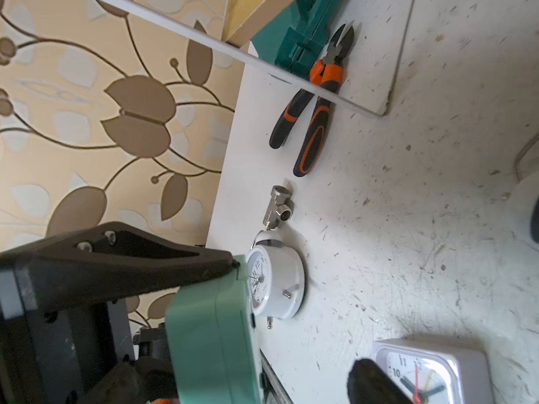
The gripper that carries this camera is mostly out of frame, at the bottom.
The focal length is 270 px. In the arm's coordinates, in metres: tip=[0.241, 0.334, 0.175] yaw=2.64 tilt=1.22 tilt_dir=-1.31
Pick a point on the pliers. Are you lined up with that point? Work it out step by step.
Pliers: at (328, 69)
Spot straight below the gripper: (255, 378)
Gap right in the picture ~ -0.073 m (measured parallel to the ground, though from here the point appears right of the landing spot)
Gap up in the picture ~ 0.252 m
Picture right, in the arm's axes = (cos(yaw), sin(yaw)) = (cos(2.64), sin(2.64)) = (-0.877, 0.481)
Picture up, in the arm's axes = (-sin(yaw), cos(yaw)) = (-0.481, -0.877)
Move = gap right * picture right + gap up * picture up = -0.073 * (-0.877, 0.481) + 0.252 * (-0.481, -0.877) = (-0.057, -0.256) m
New position = tip + move = (0.241, 0.334) + (-0.057, -0.256) = (0.184, 0.078) m
Distance to move = sqrt((-0.057)**2 + (-0.256)**2) = 0.262 m
Lined up (within 0.02 m)? 0.262 >= 0.02, so no
